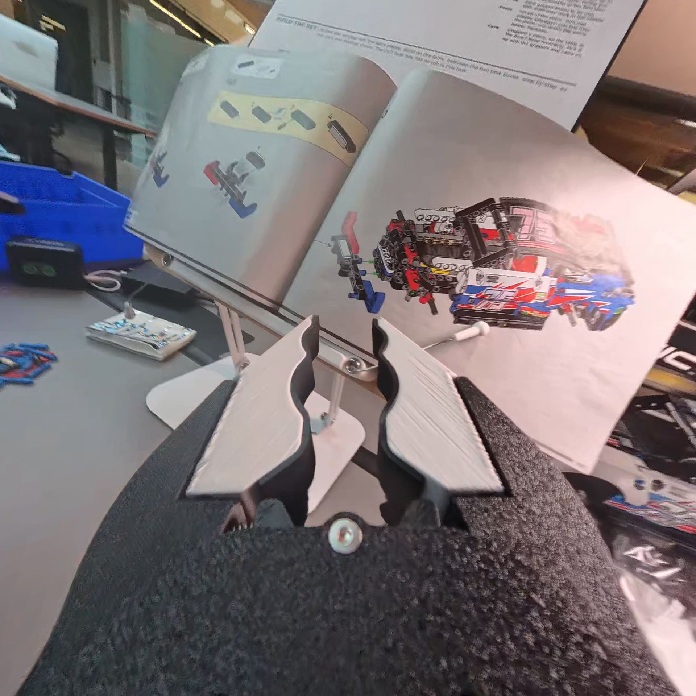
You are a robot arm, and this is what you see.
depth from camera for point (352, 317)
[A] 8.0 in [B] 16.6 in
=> [A]
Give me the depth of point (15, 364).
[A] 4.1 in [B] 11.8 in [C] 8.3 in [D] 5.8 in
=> [B]
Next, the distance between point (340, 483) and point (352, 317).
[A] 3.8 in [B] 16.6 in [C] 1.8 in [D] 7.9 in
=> [D]
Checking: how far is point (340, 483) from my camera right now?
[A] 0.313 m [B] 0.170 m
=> [A]
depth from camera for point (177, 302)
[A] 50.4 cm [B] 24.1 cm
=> [A]
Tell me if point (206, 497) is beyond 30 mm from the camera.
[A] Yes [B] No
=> [A]
